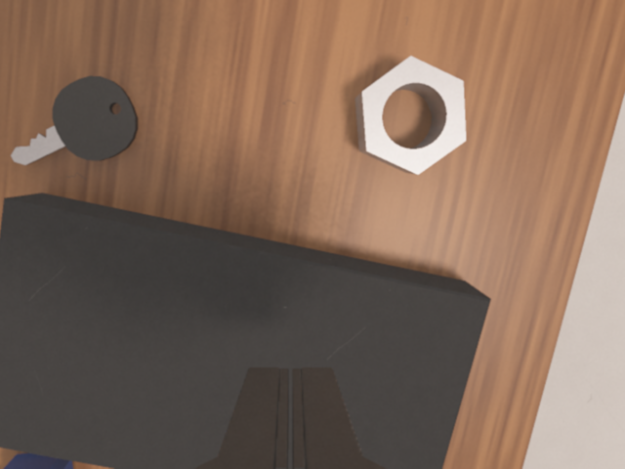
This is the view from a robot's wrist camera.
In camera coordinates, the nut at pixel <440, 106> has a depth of 159 mm.
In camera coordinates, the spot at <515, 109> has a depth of 172 mm.
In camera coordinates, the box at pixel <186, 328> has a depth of 153 mm.
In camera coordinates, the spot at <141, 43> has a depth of 162 mm.
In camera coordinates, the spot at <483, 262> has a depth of 181 mm.
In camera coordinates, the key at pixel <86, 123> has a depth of 163 mm.
